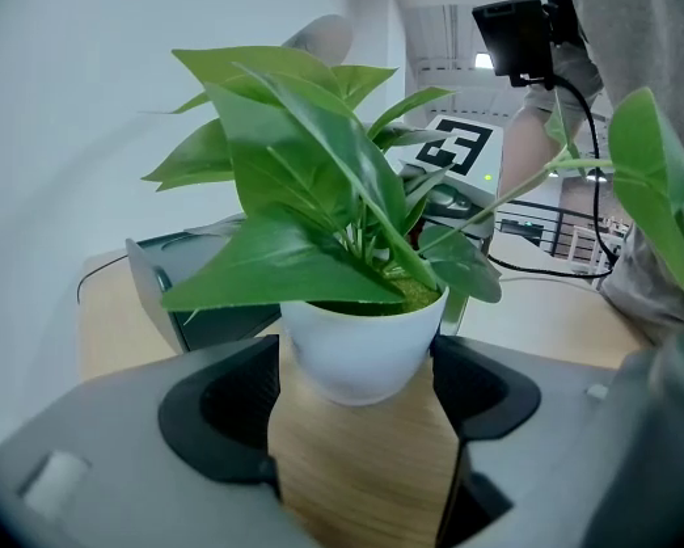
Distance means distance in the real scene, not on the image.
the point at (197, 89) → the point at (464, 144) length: 70.8 cm
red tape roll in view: No
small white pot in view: Yes
